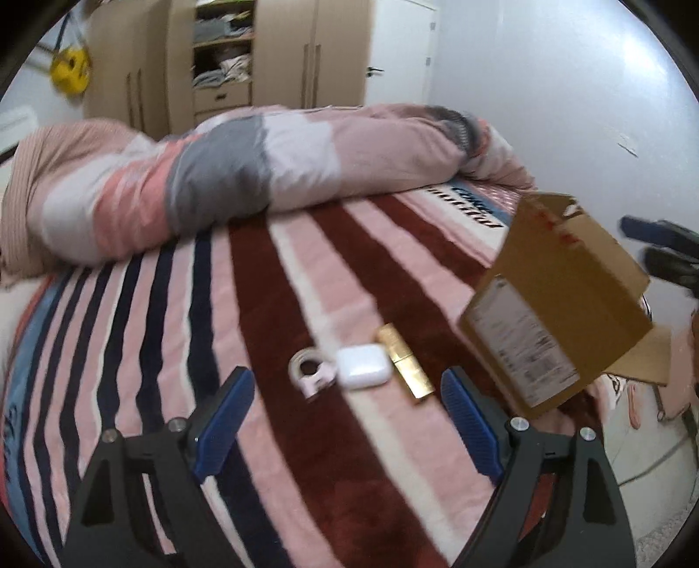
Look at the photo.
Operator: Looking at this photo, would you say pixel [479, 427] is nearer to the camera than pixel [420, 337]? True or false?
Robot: true
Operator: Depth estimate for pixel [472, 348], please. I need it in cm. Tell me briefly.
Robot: Pixel [472, 348] has a depth from the camera of 28.1 cm.
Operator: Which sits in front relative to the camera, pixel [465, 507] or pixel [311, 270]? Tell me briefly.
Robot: Out of pixel [465, 507] and pixel [311, 270], closest to the camera is pixel [465, 507].
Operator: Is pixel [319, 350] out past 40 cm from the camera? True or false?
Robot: false
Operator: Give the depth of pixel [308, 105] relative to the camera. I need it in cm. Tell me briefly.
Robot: Pixel [308, 105] appears at a camera distance of 158.4 cm.
